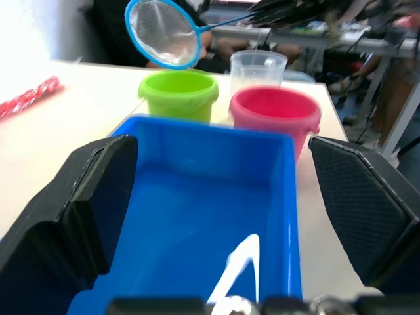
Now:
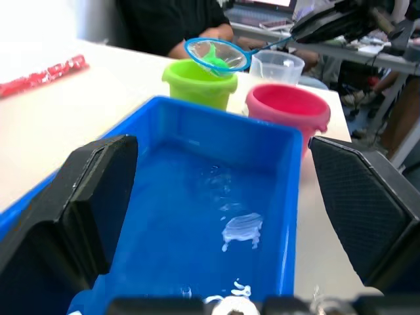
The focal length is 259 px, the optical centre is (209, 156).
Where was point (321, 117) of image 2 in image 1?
[312, 118]
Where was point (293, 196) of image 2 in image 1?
[292, 217]
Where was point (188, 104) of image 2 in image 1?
[168, 121]
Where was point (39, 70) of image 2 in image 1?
[10, 99]
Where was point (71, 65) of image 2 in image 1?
[44, 89]
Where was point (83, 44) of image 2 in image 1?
[56, 64]
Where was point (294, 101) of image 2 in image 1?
[282, 102]
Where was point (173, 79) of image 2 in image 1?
[151, 94]
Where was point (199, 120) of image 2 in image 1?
[182, 137]
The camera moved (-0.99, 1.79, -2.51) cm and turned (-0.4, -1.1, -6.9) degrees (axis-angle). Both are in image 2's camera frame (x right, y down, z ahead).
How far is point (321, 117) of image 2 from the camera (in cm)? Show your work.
Match in image 1: (312, 118)
Lens distortion: small
Without the rotation = (312, 118) rotated by (0.4, 1.1, 6.9) degrees = (322, 129)
Parallax in y = 129 - 117 = 12 px
Pixels from centre = 129 - 156 = -27 px
Depth = (focal length × move down - pixels from centre × move ahead) / parallax = (259 × 1.79 - (-27) × (-2.51)) / 12 = (463.61 - 67.77) / 12 = 395.84 / 12 = 33.0 cm
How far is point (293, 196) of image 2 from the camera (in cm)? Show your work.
Match in image 1: (292, 217)
Lens distortion: small
Without the rotation = (292, 217) rotated by (0.4, 1.1, 6.9) degrees = (289, 225)
Parallax in y = 225 - 196 = 29 px
Pixels from centre = 225 - 156 = 69 px
Depth = (focal length × move down - pixels from centre × move ahead) / parallax = (259 × 1.79 - 69 × (-2.51)) / 29 = (463.61 - (-173.19)) / 29 = 636.8 / 29 = 22.0 cm
